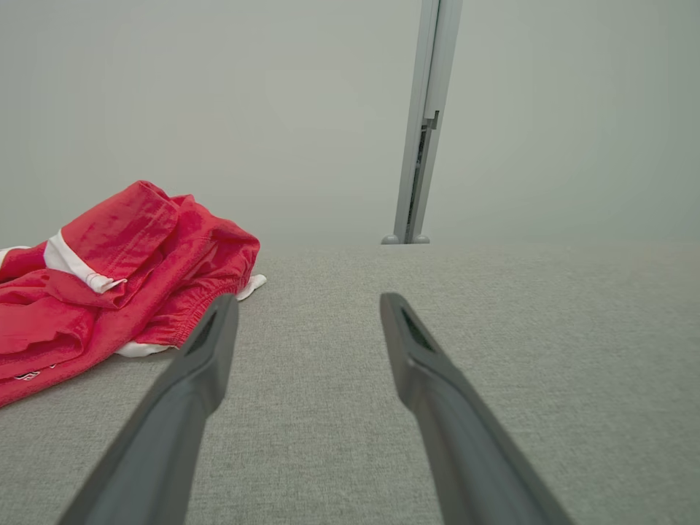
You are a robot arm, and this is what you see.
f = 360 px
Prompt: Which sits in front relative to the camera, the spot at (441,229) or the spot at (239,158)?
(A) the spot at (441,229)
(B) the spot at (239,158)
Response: (B) the spot at (239,158)

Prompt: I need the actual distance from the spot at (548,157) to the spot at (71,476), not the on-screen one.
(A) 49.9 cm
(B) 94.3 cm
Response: (B) 94.3 cm

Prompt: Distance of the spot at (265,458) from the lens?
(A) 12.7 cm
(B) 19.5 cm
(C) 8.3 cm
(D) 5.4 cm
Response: (B) 19.5 cm

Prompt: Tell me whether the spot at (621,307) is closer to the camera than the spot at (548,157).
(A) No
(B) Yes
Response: (B) Yes

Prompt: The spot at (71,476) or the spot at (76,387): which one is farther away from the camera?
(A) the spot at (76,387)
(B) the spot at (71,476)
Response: (A) the spot at (76,387)

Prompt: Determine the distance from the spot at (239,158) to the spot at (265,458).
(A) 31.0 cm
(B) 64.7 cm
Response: (B) 64.7 cm

